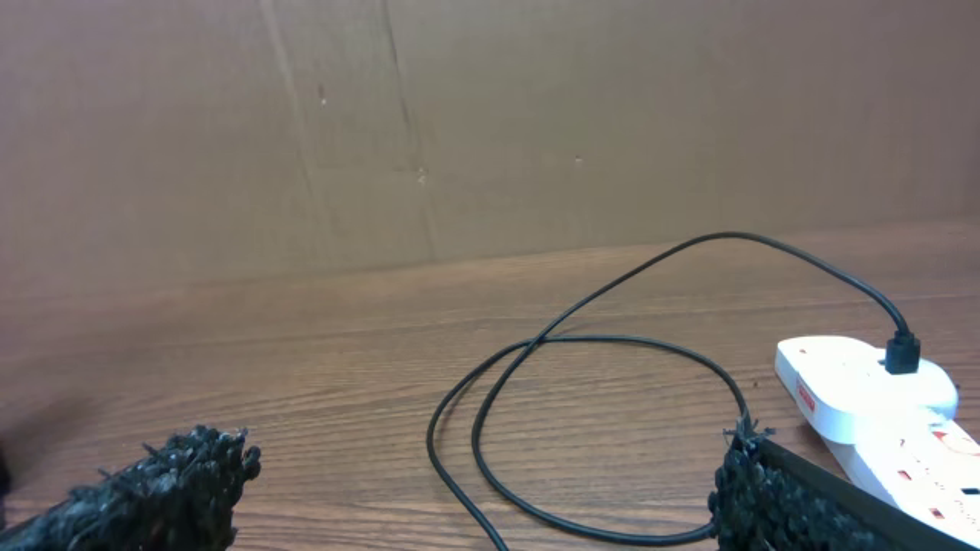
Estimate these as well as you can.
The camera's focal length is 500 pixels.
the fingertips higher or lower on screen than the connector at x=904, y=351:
lower
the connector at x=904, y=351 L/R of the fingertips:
right
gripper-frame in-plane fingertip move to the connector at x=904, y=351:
22.4 centimetres to the right, 7.7 centimetres down
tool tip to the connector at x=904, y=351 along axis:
15.3 centimetres
